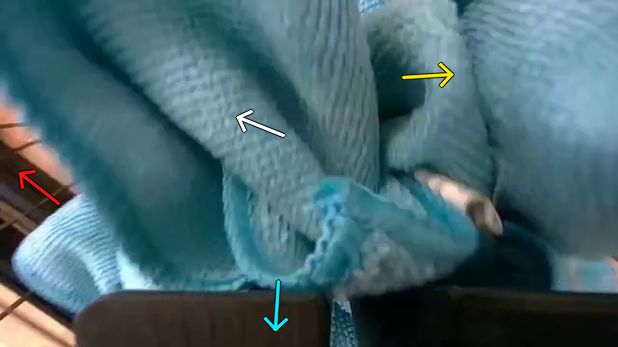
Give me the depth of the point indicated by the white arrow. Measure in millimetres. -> About 84 mm
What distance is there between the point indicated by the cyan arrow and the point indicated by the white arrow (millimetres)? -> About 61 mm
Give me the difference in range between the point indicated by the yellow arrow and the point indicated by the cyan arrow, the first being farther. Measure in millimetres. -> About 49 mm
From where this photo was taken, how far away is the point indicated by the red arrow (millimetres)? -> About 171 mm
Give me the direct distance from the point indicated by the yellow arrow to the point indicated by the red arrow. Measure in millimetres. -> About 218 mm
